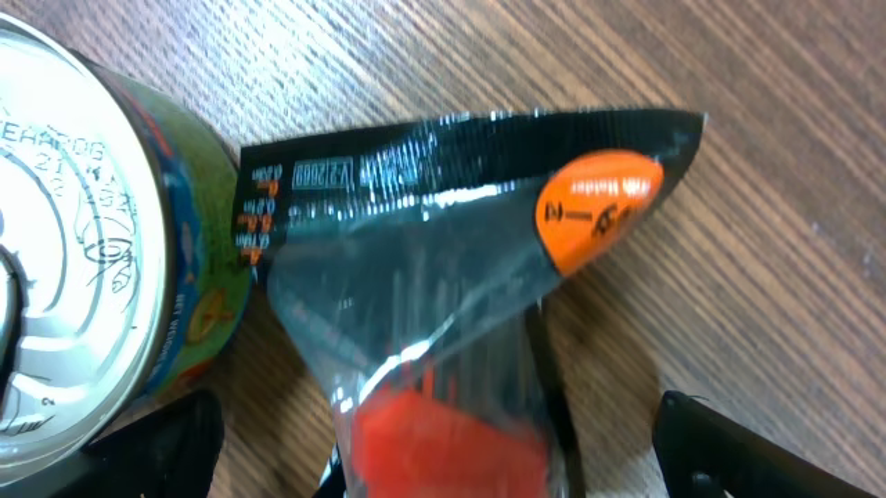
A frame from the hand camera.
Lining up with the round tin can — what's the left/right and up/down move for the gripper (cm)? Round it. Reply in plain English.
Translate 5 cm left and 5 cm up.
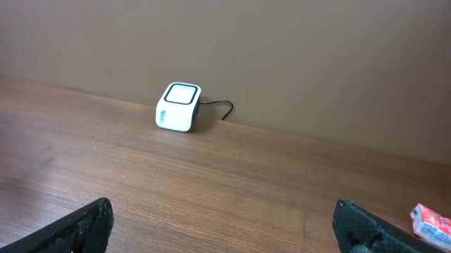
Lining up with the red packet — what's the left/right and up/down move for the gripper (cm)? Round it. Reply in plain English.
Translate 30 cm right and 19 cm down.
